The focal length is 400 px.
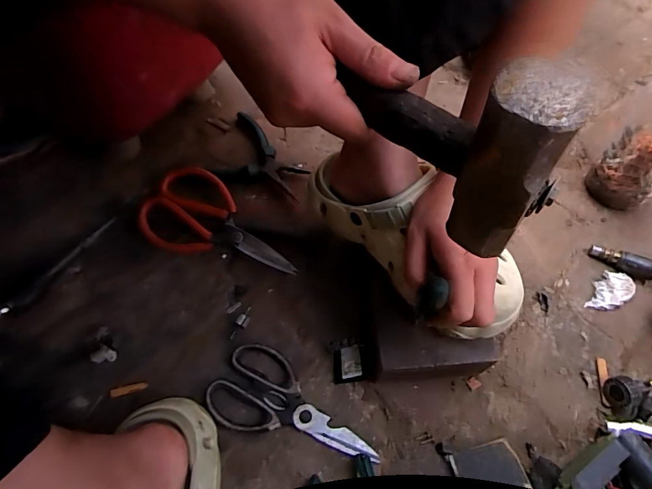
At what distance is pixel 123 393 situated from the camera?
1.376ft

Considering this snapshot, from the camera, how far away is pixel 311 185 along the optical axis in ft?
1.515

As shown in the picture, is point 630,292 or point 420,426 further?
point 630,292

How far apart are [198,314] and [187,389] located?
0.266 ft

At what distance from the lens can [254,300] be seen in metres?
0.479

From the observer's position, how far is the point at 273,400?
417mm

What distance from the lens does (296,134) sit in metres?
0.626

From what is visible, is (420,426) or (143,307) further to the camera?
(143,307)

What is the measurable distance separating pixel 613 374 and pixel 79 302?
23.95 inches

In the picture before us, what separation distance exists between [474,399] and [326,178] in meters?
0.291

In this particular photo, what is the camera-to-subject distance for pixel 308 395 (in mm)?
418

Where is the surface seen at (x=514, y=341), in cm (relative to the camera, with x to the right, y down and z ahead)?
(22.2, 11.4, 45.0)

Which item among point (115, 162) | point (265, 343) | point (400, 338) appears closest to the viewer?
point (400, 338)

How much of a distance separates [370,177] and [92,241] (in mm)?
360

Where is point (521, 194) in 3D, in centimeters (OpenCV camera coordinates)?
(9.3, -2.4, 18.2)

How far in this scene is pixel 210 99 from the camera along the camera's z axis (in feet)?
2.122

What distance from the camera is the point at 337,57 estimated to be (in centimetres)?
22.8

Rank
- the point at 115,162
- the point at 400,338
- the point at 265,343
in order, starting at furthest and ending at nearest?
the point at 115,162 > the point at 265,343 > the point at 400,338

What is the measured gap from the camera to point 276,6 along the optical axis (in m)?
0.214

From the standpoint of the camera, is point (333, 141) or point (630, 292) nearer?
point (630, 292)

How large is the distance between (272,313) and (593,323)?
1.273ft

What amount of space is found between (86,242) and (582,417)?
0.604m

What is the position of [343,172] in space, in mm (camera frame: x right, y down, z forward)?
(19, -75, 416)
